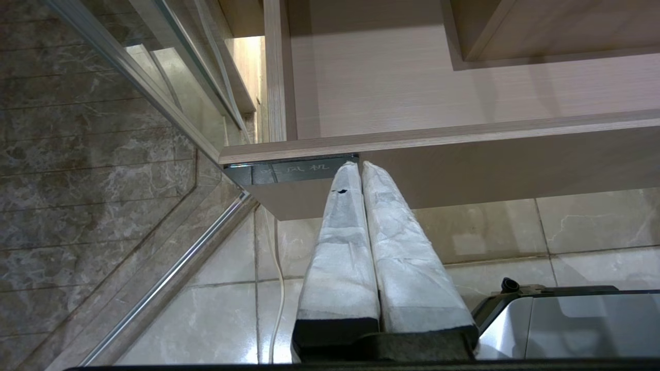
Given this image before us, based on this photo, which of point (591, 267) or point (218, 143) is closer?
point (218, 143)

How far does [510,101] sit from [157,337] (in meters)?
0.688

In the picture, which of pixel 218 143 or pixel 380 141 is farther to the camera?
pixel 218 143

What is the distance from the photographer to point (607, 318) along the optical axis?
41.0cm

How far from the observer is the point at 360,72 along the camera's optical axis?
1.557 feet

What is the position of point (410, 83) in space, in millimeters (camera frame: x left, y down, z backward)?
(-114, -148, -472)

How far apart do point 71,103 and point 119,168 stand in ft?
0.629

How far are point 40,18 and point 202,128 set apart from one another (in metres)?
0.648

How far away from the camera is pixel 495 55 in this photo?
1.563 feet

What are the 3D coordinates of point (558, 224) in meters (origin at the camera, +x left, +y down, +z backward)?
(-0.457, 0.070, -0.668)

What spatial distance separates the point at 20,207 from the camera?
0.644 meters

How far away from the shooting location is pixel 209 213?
0.627 m

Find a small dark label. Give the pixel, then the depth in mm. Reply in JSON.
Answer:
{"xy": [289, 172], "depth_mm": 259}

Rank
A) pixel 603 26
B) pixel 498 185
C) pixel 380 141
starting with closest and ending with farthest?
pixel 380 141
pixel 498 185
pixel 603 26

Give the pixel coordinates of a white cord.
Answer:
(282, 292)

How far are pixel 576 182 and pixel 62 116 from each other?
2.949ft

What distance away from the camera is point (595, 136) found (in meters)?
0.255

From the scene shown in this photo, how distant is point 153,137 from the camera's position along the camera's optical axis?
2.242 ft

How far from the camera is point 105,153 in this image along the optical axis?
674 mm
